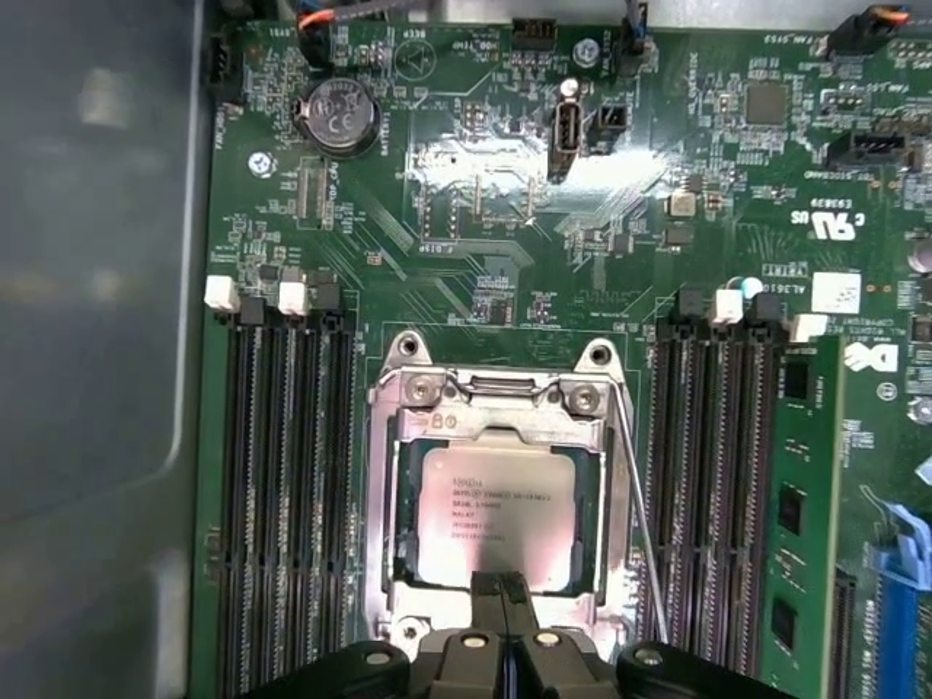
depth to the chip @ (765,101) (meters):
0.16
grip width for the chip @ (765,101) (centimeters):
1
